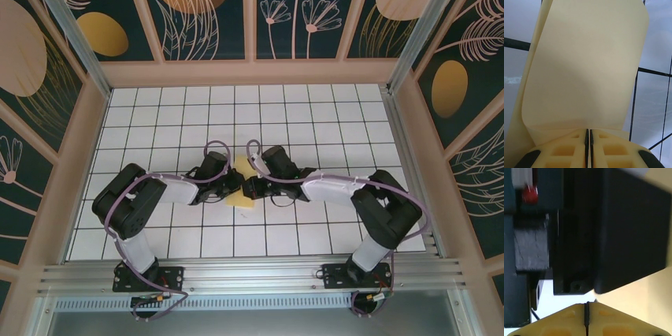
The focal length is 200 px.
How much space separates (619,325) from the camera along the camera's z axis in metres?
0.072

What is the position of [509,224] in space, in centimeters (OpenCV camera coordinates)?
(-2.5, -0.9, 6.4)

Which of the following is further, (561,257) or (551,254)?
(561,257)

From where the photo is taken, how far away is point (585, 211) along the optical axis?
0.092 m

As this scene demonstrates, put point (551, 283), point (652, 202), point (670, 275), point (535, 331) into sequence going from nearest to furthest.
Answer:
point (535, 331)
point (652, 202)
point (670, 275)
point (551, 283)

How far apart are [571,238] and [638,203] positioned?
0.111ft

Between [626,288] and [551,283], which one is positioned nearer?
[626,288]

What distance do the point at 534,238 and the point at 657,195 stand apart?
2.25 inches

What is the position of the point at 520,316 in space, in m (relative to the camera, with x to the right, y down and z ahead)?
(-0.024, 0.023, 0.073)

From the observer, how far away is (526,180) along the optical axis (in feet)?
0.214

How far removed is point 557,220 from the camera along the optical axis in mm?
87

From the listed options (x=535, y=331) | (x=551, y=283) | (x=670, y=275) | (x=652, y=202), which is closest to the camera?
(x=535, y=331)

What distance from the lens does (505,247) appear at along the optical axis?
0.066 meters

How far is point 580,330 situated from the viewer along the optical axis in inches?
2.67

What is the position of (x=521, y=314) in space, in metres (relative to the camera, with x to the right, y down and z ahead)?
(-0.024, 0.022, 0.073)

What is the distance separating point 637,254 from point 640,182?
3.2 cm

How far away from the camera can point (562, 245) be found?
0.094 meters

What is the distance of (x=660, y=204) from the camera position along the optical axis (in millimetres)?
90

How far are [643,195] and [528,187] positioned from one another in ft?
0.160

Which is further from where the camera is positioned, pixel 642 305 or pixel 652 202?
pixel 642 305

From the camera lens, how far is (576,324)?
2.83 inches

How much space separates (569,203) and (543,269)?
35 mm

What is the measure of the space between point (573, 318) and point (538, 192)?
4.7 cm
